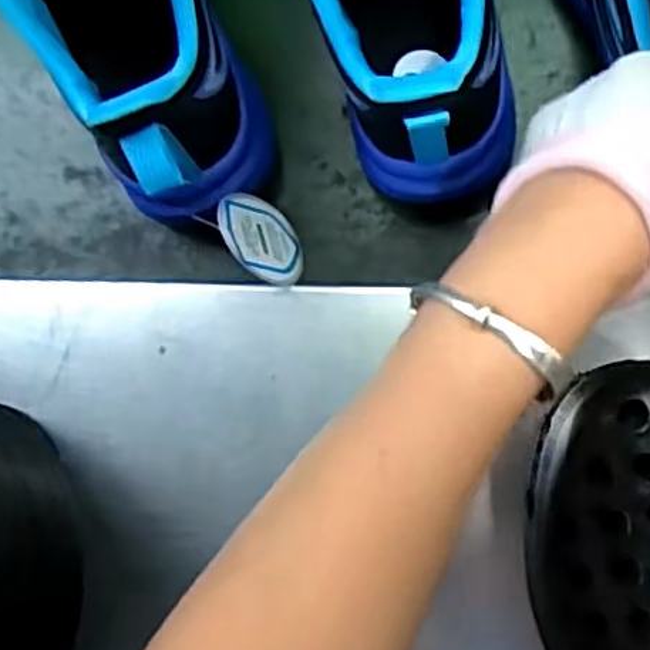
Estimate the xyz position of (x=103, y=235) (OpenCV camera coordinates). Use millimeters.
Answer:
(-113, -46, 454)

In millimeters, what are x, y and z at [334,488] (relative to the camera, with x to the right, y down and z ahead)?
(3, 45, 242)

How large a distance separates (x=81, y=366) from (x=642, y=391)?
26.3cm

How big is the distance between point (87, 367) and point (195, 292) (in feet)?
0.209

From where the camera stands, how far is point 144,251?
0.450 m

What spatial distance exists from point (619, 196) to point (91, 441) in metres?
0.276

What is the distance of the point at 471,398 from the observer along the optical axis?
249 mm

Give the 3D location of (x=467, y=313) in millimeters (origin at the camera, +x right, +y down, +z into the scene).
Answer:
(42, -3, 253)

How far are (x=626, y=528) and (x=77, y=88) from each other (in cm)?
27.8

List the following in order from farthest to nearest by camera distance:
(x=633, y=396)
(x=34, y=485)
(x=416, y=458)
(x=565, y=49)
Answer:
(x=565, y=49) → (x=34, y=485) → (x=633, y=396) → (x=416, y=458)

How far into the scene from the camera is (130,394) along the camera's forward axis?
42.0 cm

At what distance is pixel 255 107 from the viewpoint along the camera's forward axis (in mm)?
417

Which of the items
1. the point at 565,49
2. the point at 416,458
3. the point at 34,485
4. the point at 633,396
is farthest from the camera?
the point at 565,49

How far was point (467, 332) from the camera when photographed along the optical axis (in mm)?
252

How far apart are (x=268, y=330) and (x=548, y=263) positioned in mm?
177

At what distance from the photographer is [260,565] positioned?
0.245 meters

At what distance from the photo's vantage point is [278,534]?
0.247 m

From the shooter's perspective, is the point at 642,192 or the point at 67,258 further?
the point at 67,258

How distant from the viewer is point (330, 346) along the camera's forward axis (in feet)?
1.303

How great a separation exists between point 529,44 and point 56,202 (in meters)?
0.253

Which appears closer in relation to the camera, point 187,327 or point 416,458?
point 416,458

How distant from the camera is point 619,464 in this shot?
0.282m

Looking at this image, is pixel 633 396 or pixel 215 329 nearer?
pixel 633 396
